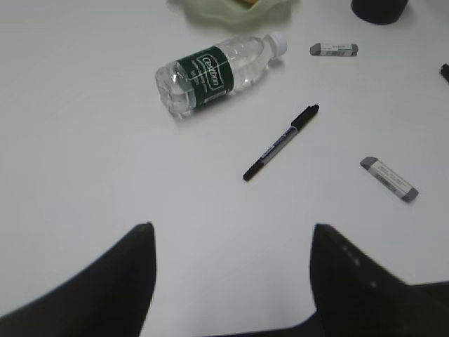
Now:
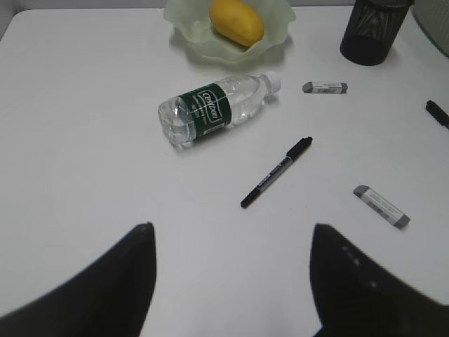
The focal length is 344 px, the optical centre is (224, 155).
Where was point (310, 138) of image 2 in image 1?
[317, 106]
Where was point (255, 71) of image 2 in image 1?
[259, 32]
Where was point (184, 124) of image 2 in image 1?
[183, 92]
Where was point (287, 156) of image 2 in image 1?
[292, 126]
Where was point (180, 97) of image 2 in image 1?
[178, 62]
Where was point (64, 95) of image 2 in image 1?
[54, 58]
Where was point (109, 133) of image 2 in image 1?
[104, 100]
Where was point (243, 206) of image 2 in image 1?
[245, 180]
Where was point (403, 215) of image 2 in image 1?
[412, 188]
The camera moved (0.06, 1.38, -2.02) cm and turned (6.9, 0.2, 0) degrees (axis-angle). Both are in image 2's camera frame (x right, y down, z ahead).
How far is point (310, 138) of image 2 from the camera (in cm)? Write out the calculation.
Same point in image 1: (317, 106)
Lens distortion: small
With the camera's turn undone = (317, 106) rotated by (-6.9, -0.2, 0) degrees = (315, 148)
Shift in y = 148 − 138 = 10 px
Pixels from centre = 148 − 155 = -7 px
Depth = (focal length × move down − pixels from centre × move ahead) / shift = (344 × 1.38 − (-7) × (-2.02)) / 10 = (474.72 − 14.14) / 10 = 460.58 / 10 = 46.1 cm
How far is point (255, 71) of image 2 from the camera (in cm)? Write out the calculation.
Same point in image 1: (259, 32)
Lens distortion: small
With the camera's turn undone = (259, 32) rotated by (-6.9, -0.2, 0) degrees = (257, 77)
Shift in y = 77 − 71 = 6 px, too small to triangulate
Depth ≈ 55.3 cm
